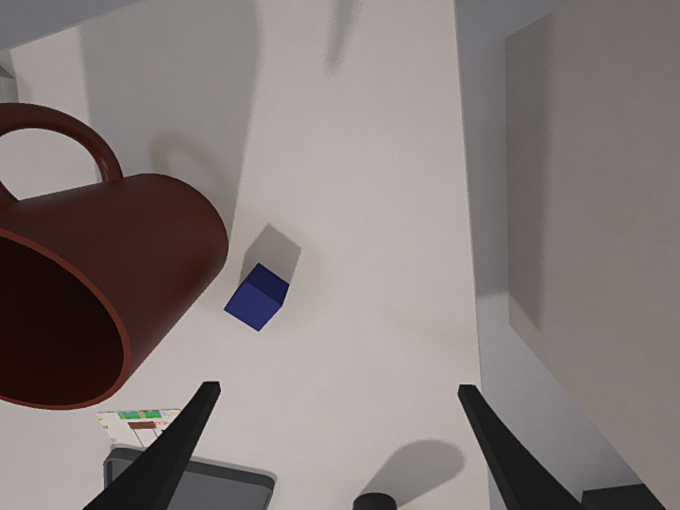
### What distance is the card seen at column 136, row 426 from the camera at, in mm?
around 286 mm

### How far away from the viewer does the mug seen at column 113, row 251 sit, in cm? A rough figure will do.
around 11 cm

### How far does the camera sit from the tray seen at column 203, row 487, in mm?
around 325 mm

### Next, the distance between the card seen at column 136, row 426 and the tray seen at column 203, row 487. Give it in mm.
around 114 mm

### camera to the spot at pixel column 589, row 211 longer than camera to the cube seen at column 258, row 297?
yes

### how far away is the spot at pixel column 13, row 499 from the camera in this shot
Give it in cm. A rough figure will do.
around 34 cm

